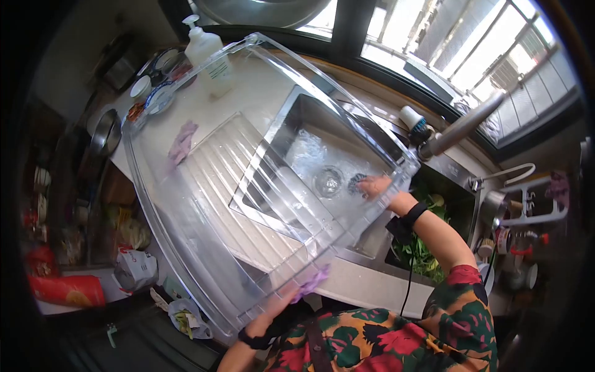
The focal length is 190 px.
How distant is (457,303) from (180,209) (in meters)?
0.634

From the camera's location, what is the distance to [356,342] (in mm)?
207

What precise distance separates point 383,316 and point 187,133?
67.5 centimetres

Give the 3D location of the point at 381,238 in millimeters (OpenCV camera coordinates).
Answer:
(211, 145, 474)

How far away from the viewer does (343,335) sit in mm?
237

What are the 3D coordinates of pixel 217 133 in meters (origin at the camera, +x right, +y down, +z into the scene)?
(-0.250, -0.147, 0.493)

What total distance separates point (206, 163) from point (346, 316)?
19.74 inches

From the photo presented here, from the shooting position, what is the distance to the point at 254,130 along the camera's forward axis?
1.627ft

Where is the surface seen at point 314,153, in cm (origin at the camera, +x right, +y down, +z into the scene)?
(3.5, -11.0, 64.7)

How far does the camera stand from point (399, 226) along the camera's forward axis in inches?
14.58

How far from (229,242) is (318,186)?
319mm

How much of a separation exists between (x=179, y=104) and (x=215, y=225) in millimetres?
444

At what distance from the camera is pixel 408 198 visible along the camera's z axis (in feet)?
1.180

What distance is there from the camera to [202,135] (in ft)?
1.613

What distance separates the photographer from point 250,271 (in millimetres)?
411

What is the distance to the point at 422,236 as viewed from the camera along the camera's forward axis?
1.070 feet

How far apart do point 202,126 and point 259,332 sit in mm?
562

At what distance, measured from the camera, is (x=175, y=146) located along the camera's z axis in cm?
47.7
